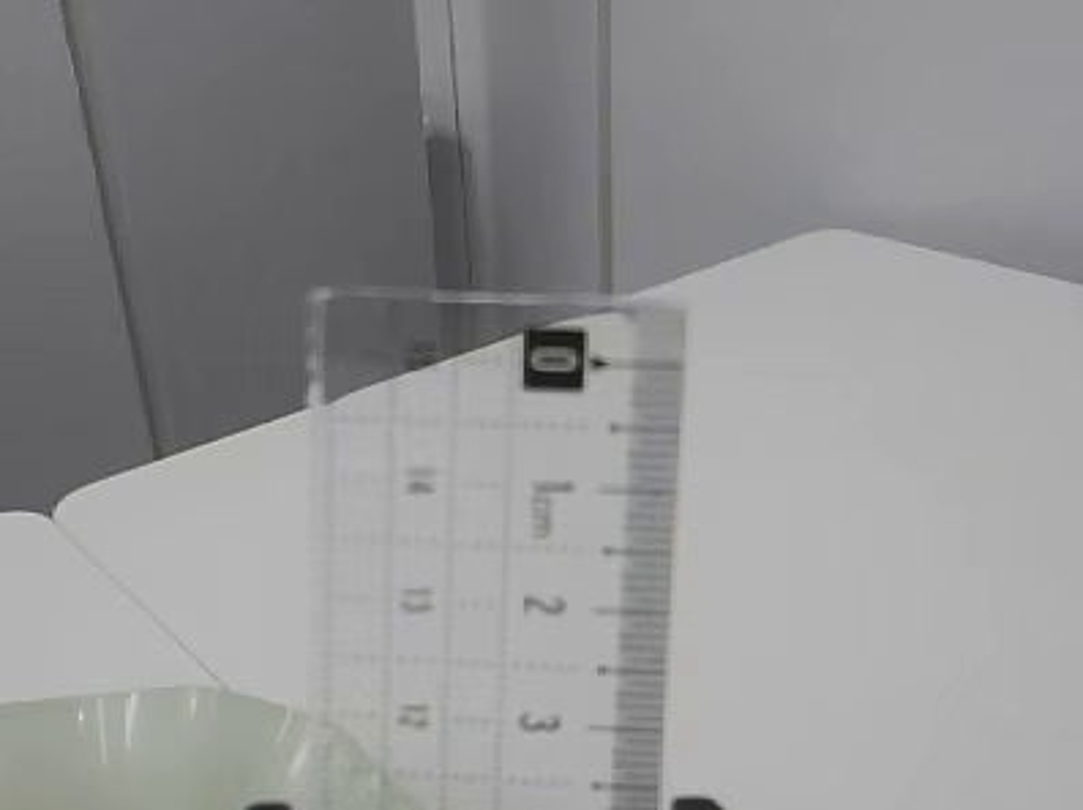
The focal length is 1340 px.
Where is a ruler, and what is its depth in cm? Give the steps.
Pixel: (495, 432)
Edge pixels: (324, 778), (659, 783)
Span in pixels = √((659 - 324)² + (783 - 778)²) = 335 px
Real span ≈ 2.9 cm
Depth = focal length × real span / span in pixels = 1340 × 2.9 / 335 = 11.6 cm
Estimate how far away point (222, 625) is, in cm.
57.8
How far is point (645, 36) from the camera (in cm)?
110.8
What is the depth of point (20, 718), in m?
0.432
